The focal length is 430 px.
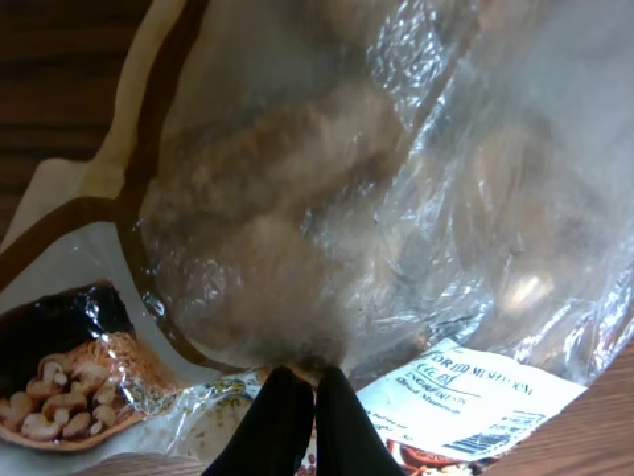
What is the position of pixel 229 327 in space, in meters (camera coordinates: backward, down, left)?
(-0.097, 0.020, 0.020)

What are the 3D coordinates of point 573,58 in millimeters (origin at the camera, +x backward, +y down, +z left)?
(-97, -40, -57)

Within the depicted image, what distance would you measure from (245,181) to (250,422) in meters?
0.048

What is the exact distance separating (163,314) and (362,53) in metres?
0.071

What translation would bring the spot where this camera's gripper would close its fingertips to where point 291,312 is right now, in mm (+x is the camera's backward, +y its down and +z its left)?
(-2, -17, 1)

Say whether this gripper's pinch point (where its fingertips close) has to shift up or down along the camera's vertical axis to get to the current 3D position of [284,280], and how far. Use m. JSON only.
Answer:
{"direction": "up", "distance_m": 0.024}

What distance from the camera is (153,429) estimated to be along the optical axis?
0.340 ft

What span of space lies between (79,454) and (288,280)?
0.224ft

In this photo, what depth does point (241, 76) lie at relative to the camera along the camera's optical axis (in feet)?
0.278

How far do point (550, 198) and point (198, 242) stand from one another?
0.086m

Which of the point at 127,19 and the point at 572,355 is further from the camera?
the point at 572,355

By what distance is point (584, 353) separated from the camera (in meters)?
0.130

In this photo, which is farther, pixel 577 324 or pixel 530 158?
pixel 577 324

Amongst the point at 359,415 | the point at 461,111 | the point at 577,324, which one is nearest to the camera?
the point at 359,415

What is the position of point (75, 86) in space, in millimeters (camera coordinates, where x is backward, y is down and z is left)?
(-77, -28, 45)

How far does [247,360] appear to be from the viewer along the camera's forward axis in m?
0.097

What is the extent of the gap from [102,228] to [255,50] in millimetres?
49

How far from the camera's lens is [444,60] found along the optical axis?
0.089 meters

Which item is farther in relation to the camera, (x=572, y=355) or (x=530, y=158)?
(x=572, y=355)

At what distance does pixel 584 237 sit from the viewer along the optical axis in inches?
4.55

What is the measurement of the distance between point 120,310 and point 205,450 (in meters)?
0.042

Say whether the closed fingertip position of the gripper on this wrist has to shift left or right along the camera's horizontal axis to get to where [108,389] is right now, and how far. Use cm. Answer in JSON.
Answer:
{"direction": "left", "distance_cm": 4.3}

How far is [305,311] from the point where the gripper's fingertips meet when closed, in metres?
0.018

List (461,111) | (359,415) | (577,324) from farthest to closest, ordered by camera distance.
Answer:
(577,324), (461,111), (359,415)

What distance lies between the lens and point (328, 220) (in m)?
0.095

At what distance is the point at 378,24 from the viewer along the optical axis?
0.082 metres

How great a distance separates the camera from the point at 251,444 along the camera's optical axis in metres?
0.063
